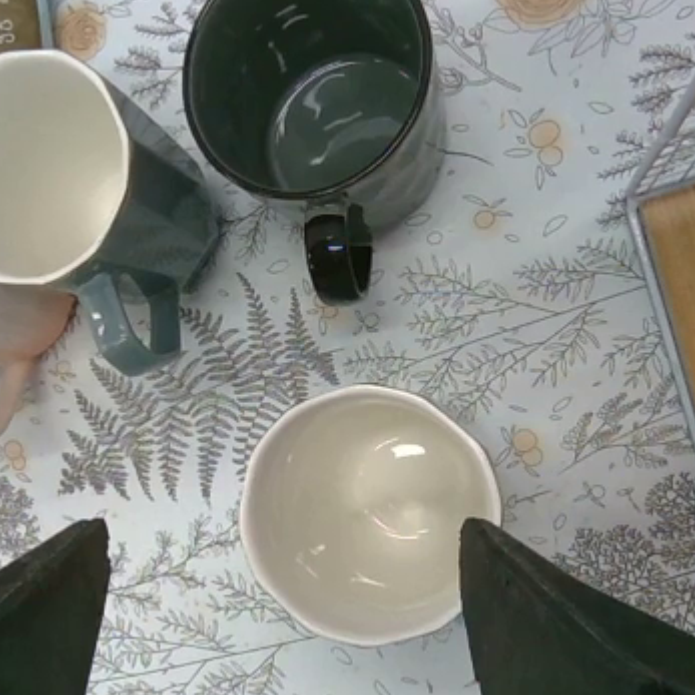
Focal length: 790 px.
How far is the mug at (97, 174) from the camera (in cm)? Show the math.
Physical span ≈ 7.5 cm
Edge pixels: (23, 285), (141, 110)
Span in the image = √((141 - 23)² + (285 - 110)²) = 211 px
Depth = focal length × physical span / span in the image = 790 × 7.5 / 211 = 28.1 cm
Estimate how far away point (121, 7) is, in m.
0.385
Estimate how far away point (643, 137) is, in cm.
32.0
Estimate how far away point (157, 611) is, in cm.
39.0
